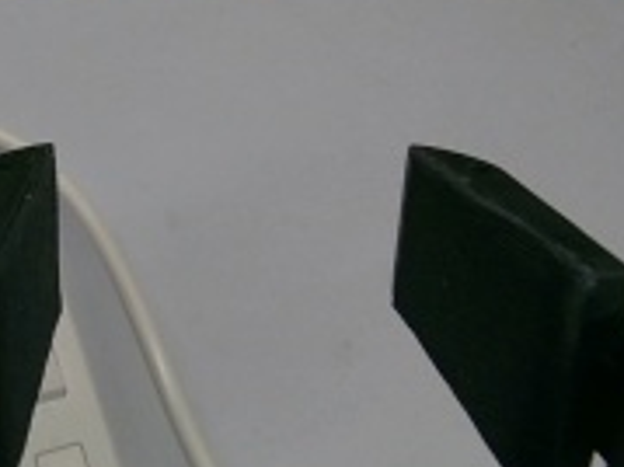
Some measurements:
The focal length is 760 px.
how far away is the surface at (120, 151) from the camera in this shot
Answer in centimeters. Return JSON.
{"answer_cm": 30.5}

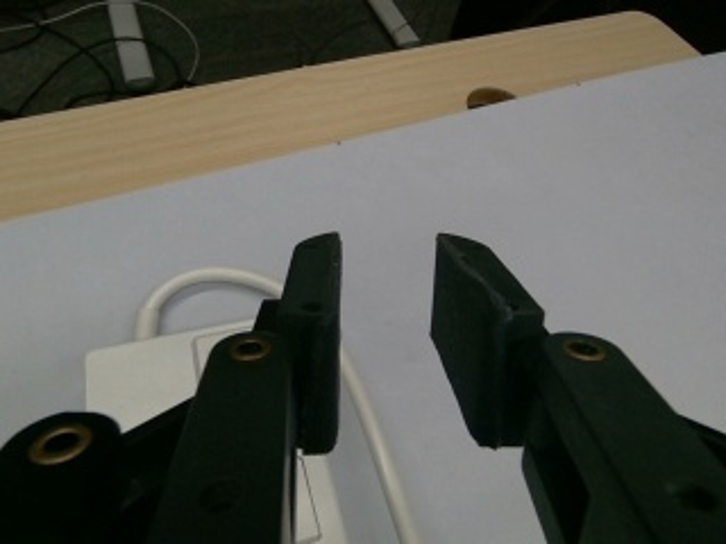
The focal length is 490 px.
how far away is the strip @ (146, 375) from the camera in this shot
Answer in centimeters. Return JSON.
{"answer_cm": 19.6}

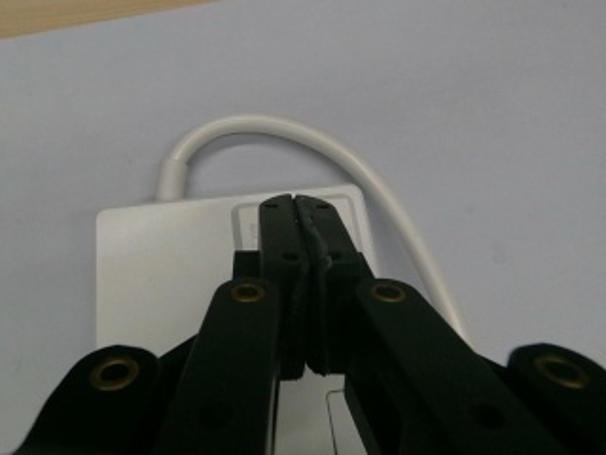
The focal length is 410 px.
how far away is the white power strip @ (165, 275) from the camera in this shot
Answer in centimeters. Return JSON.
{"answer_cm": 11.8}

